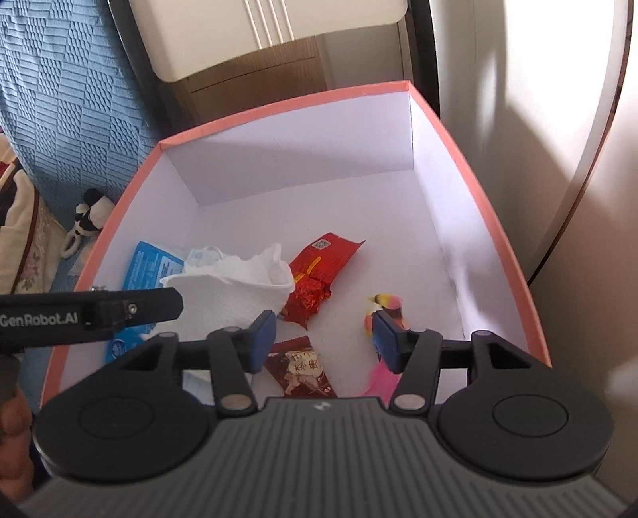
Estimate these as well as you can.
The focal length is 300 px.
The dark red packet @ (x=303, y=371) and the spot at (x=155, y=205) differ in depth, and the closer of them is the dark red packet @ (x=303, y=371).
Measured in 3D, the distance from the dark red packet @ (x=303, y=371) to the spot at (x=478, y=228) is 5.9 in.
Measured point to point, the spot at (x=349, y=258) and the spot at (x=134, y=279) are 7.8 in apart.
In camera coordinates, the spot at (x=349, y=258) has a depth of 10.3 in.
The distance from the camera to the spot at (x=478, y=228) is 6.3 in.
